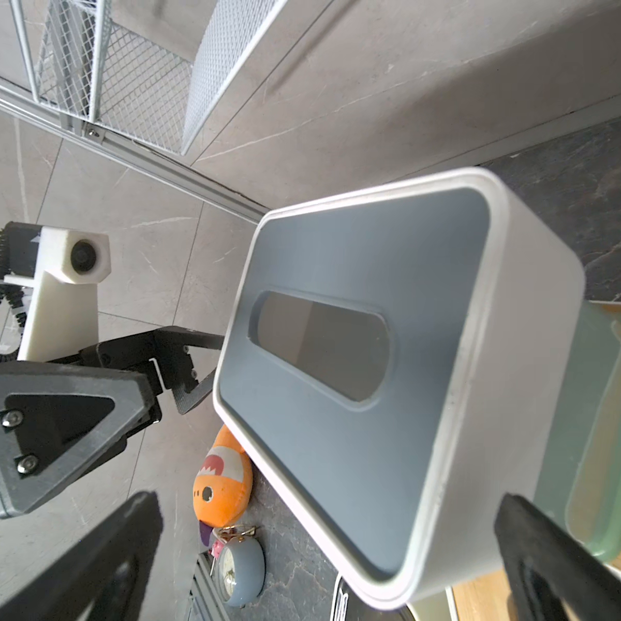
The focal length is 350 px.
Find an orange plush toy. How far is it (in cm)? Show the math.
Pixel: (222, 486)
Opposite edges: (201, 468), (250, 491)
Span in the image = √((250 - 201)² + (491 - 468)²) = 54 px
Physical span ≈ 9.5 cm
Depth = focal length · physical span / span in the image = 350 · 9.5 / 54 = 61.6 cm
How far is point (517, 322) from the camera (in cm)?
9.9
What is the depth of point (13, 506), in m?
0.16
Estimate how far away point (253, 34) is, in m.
0.21
